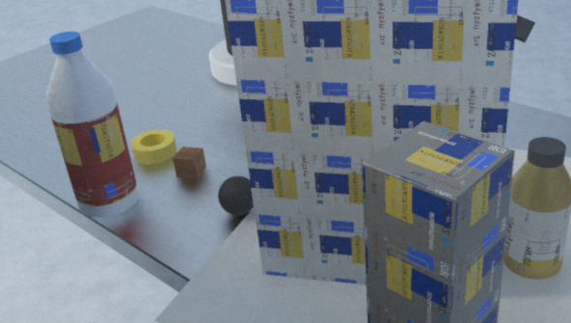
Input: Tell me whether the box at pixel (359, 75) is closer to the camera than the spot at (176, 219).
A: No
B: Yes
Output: B
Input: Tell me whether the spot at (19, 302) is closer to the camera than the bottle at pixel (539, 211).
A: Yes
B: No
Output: B
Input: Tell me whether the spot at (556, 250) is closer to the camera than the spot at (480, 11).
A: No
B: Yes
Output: A
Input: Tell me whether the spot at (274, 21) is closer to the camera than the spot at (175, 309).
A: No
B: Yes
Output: B
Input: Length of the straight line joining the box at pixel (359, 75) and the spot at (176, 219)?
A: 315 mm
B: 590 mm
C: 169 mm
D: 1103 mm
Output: A
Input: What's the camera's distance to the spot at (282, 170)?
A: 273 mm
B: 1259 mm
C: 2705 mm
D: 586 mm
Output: D
